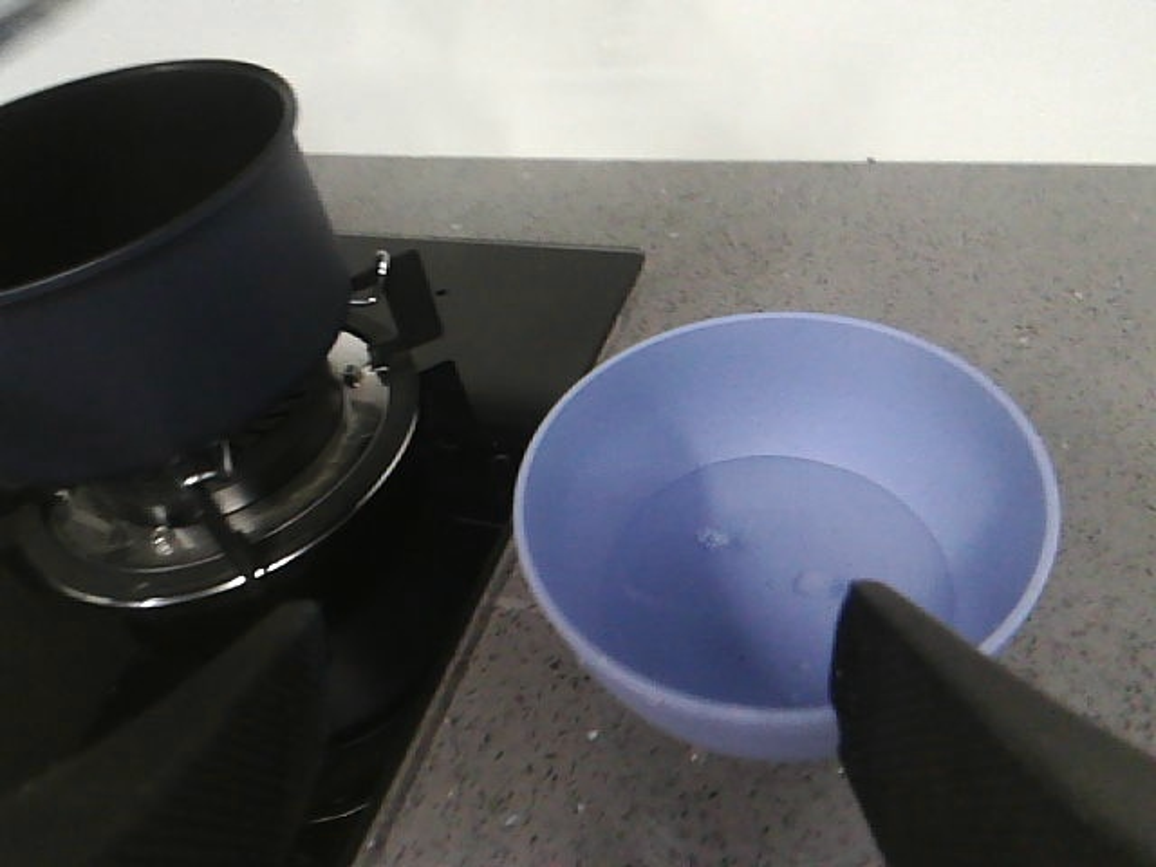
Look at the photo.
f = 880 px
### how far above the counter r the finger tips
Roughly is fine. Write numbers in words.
sixteen centimetres

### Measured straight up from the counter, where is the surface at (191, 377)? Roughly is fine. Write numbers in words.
ten centimetres

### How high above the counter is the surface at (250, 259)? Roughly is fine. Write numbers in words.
twelve centimetres

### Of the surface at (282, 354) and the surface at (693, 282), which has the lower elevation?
the surface at (693, 282)

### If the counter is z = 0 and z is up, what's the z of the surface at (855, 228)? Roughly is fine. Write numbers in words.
zero centimetres

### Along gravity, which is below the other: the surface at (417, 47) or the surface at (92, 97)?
the surface at (417, 47)

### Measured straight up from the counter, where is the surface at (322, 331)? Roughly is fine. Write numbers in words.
eight centimetres

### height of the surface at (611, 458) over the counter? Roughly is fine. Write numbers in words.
four centimetres

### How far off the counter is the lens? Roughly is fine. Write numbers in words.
twenty-seven centimetres

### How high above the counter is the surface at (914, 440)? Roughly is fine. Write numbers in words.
four centimetres

